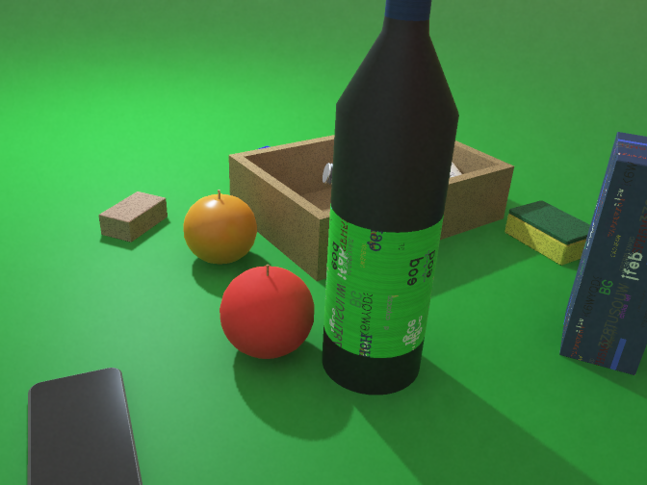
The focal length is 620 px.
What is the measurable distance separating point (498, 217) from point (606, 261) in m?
0.30

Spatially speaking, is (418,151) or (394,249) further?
(394,249)

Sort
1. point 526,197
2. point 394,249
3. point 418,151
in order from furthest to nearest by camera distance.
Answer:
1. point 526,197
2. point 394,249
3. point 418,151

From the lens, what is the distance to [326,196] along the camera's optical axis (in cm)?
84.9

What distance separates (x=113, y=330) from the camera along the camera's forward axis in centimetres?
58.1

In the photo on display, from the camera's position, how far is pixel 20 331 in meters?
0.57

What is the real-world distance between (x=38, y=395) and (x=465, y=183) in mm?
504

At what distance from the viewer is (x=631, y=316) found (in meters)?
0.53

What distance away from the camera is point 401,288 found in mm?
469

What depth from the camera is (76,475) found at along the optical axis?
0.43 metres

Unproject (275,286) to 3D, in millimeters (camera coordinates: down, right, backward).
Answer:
(37, -40, -522)

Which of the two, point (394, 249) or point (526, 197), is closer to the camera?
point (394, 249)

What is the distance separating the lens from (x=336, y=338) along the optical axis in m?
0.51

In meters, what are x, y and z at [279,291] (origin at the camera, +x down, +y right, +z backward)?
(0.040, -0.036, -0.520)

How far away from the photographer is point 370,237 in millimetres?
449

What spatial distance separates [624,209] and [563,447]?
19.5 cm

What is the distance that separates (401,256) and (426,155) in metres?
0.08

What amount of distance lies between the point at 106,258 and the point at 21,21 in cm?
139.7

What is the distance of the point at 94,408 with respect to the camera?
1.585 ft

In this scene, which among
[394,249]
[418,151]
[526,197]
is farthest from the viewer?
[526,197]

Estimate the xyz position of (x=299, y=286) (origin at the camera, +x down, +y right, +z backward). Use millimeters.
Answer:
(38, -20, -536)

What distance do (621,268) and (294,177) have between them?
1.443 ft
